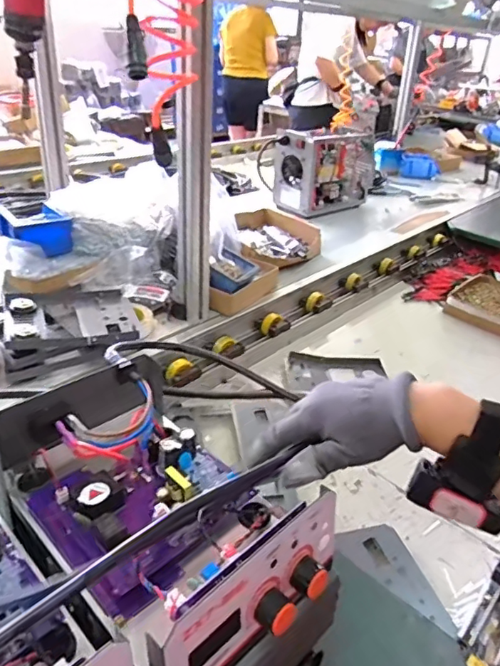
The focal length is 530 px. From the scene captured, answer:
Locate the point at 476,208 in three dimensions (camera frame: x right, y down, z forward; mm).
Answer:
(831, -460, 1858)

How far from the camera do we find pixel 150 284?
0.995 meters

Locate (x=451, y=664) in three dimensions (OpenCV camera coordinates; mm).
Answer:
(176, 287, 474)

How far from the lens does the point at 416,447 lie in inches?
15.20

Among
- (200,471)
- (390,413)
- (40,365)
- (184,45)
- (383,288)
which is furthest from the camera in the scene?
(383,288)

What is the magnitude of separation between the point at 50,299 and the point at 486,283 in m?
1.019

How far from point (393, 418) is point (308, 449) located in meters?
0.068

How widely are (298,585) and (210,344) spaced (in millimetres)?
608

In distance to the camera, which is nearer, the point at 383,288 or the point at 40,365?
the point at 40,365

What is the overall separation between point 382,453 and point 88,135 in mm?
2102

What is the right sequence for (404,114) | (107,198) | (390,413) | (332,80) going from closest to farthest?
(390,413)
(107,198)
(404,114)
(332,80)

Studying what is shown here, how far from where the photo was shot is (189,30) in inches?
27.41

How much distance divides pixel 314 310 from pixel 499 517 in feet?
2.401

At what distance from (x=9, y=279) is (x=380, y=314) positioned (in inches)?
29.69

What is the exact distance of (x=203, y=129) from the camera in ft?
2.520

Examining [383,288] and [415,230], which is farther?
[415,230]

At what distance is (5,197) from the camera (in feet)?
5.257

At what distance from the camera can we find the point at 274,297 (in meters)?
1.038

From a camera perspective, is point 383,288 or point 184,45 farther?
point 383,288

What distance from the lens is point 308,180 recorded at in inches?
56.13

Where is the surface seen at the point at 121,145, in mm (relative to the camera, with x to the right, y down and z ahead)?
(-496, -733, 2032)

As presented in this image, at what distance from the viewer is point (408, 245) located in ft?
4.647

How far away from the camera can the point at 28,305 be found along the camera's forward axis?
83.2cm
